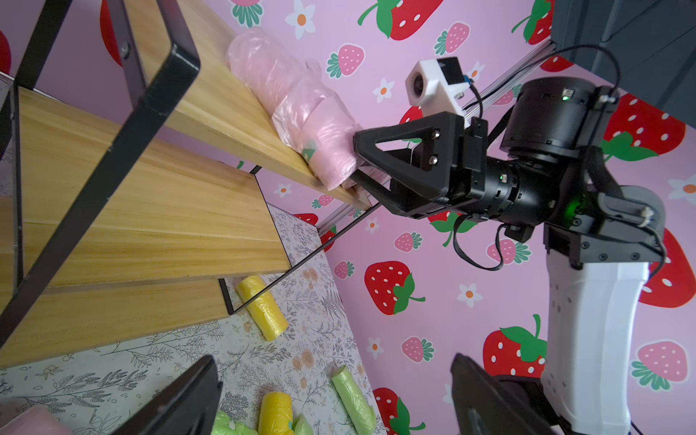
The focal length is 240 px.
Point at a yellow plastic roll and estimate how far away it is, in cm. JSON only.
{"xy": [276, 404], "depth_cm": 41.0}
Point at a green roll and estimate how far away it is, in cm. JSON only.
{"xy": [361, 413], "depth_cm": 55.9}
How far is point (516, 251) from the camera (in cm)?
64.6
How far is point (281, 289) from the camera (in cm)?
62.9
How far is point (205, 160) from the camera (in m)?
0.384
